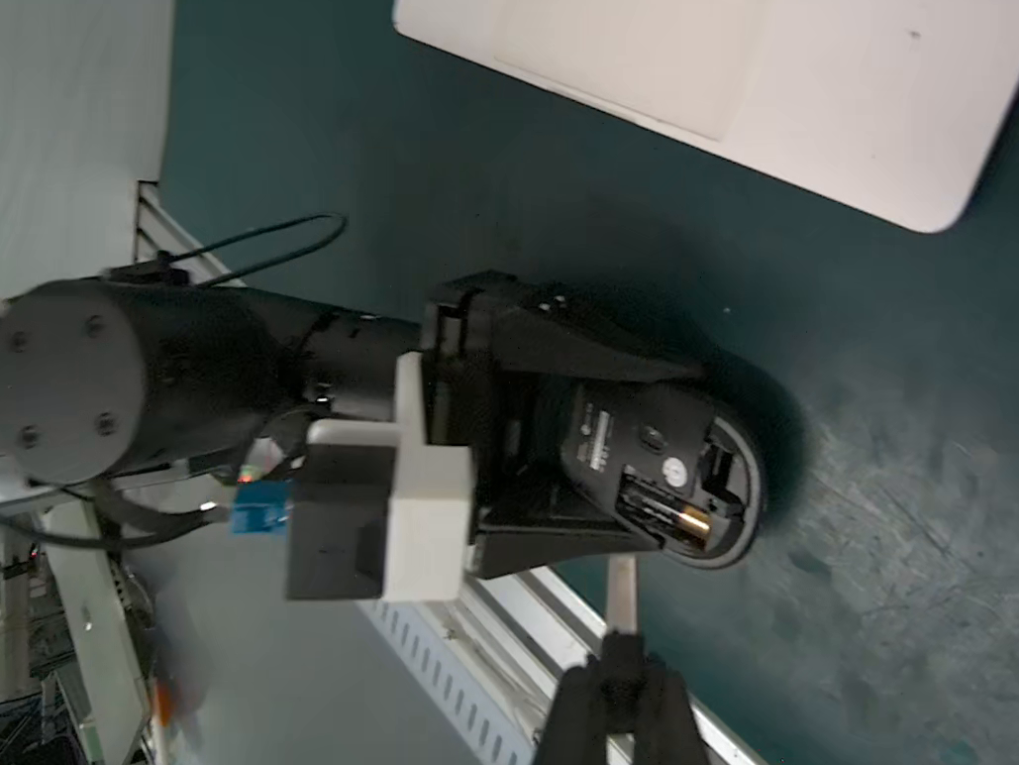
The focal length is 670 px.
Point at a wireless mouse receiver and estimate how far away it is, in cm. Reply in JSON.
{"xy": [622, 589], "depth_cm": 10.2}
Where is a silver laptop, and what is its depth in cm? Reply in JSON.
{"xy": [768, 7], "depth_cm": 23.7}
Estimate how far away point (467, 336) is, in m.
0.239
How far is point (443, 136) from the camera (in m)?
0.356
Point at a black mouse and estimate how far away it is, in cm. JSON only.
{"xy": [665, 462], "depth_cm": 24.1}
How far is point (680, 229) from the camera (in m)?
0.268
